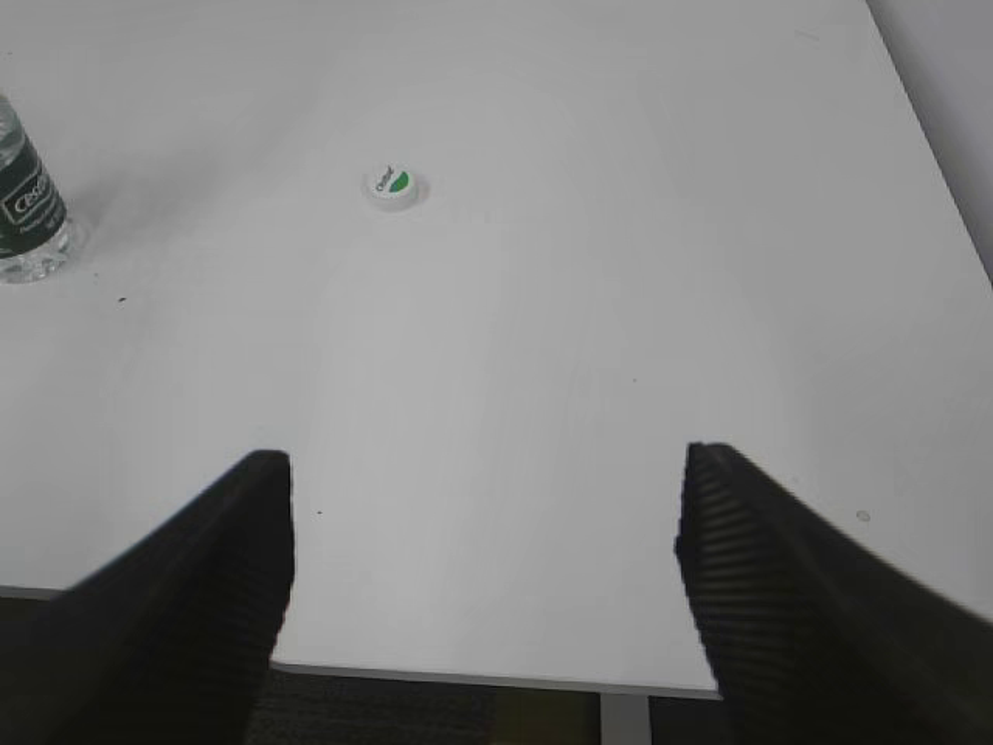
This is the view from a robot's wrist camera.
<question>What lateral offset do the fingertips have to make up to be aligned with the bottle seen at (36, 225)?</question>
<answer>left: 240 millimetres</answer>
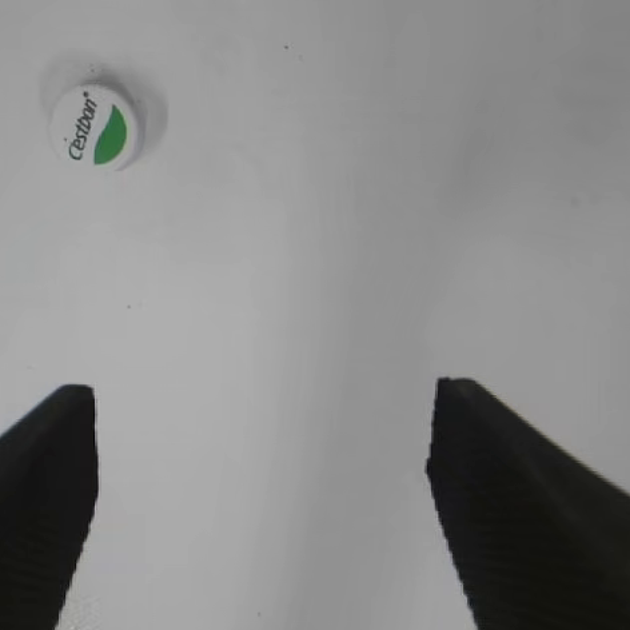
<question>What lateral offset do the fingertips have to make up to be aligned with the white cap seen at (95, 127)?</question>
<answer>left: 57 millimetres</answer>
